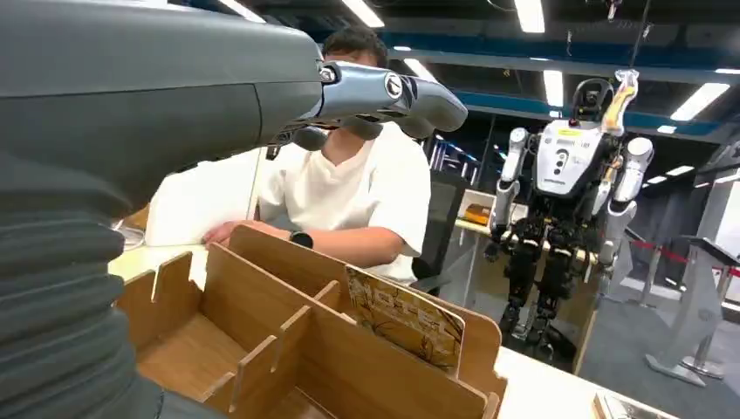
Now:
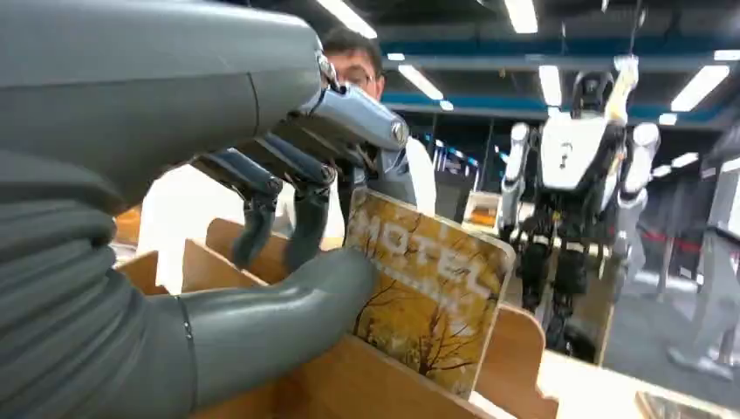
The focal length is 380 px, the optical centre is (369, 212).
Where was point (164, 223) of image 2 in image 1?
[173, 212]
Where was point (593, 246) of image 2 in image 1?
[581, 252]
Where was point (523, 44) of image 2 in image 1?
[529, 45]
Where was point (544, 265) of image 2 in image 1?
[532, 267]
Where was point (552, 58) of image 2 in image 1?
[557, 62]
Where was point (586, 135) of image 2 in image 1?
[583, 143]
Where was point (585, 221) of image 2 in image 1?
[576, 226]
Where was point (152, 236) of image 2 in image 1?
[162, 223]
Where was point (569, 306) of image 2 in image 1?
[553, 308]
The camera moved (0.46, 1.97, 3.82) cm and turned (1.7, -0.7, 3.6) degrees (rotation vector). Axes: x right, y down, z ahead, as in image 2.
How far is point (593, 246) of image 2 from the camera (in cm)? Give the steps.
Match in image 1: (581, 252)
Lens distortion: small
Without the rotation = (581, 252) rotated by (-1.7, 0.7, -3.6) degrees = (590, 250)
Disparity in y = 250 - 246 = 4 px, too small to triangulate
Depth ≈ 179.8 cm
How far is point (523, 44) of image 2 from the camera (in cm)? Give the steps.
Match in image 1: (529, 45)
Lens distortion: small
Without the rotation = (529, 45) rotated by (-1.7, 0.7, -3.6) degrees = (522, 48)
Disparity in y = 48 - 44 = 4 px, too small to triangulate
Depth ≈ 404.1 cm
